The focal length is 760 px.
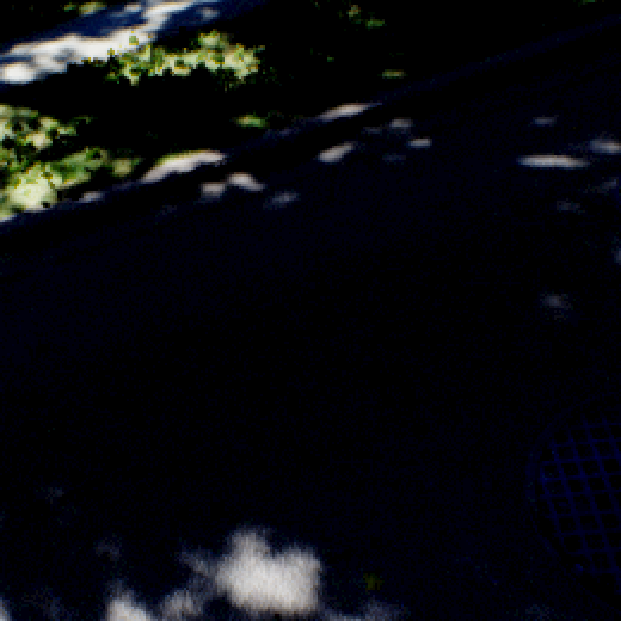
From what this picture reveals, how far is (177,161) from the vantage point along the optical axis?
18.0 ft

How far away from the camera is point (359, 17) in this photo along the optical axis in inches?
261

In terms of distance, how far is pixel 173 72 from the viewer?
6401 millimetres

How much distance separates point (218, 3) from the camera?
7285 millimetres

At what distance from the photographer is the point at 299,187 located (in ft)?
17.3

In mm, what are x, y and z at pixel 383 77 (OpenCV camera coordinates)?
(514, -1751, 5915)

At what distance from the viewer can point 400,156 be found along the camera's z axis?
5.38 metres

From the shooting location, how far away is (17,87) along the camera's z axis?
21.9 ft

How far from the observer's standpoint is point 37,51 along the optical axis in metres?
7.13

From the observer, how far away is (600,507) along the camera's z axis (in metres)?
3.39

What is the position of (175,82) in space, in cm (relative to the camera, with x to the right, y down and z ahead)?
(-113, -185, 619)
